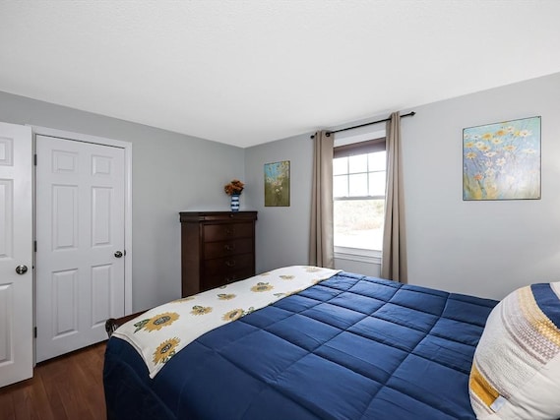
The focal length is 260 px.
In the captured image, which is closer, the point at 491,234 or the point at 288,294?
the point at 288,294

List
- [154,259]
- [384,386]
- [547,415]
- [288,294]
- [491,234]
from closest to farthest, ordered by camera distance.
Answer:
[547,415] → [384,386] → [288,294] → [491,234] → [154,259]

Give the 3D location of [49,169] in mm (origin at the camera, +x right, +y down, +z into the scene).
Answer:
(-2178, -382, 2344)

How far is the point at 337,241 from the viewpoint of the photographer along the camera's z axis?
341 centimetres

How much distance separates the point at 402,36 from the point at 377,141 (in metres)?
1.46

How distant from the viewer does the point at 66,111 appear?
2449 mm

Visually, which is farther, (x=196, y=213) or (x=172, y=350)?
(x=196, y=213)

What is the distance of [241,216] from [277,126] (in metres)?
1.32

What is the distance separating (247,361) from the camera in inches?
41.6

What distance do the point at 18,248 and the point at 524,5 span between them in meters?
3.75

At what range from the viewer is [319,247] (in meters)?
3.27

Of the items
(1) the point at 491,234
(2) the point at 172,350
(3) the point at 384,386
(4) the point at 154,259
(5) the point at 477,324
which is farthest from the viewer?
(4) the point at 154,259

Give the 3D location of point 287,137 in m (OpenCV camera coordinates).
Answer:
(0.10, -1.04, 3.72)

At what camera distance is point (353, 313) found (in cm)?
157

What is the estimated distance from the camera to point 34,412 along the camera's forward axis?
5.74 feet

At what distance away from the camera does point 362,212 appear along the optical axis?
128 inches

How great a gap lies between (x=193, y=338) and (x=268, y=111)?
7.47ft

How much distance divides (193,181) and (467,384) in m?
3.37

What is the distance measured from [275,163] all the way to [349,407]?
3.30m

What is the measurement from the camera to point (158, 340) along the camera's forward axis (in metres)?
1.23

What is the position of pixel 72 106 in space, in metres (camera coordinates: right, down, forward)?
(-2.06, -1.02, 2.47)

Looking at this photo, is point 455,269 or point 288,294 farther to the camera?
point 455,269

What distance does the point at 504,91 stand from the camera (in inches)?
90.3
